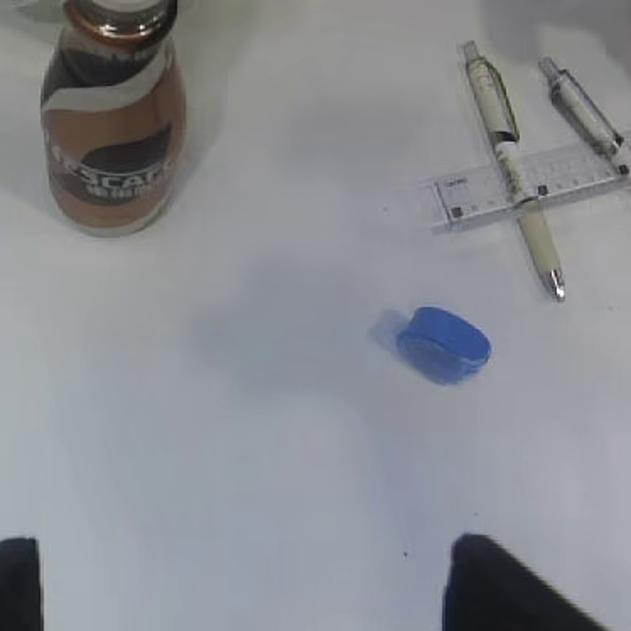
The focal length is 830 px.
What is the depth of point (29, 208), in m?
0.396
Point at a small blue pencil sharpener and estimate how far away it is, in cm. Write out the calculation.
Position in the image: (447, 350)
Edge pixels: (411, 322), (478, 372)
Size in the image = sqrt((478 - 411)^2 + (372 - 322)^2) = 84 px
Physical size ≈ 3.8 cm
Depth = focal length * physical size / size in the image = 830 * 3.8 / 84 = 37.5 cm
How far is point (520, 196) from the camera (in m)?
0.429
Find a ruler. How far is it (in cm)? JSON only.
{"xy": [461, 201], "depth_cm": 42.8}
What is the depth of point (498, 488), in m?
0.400
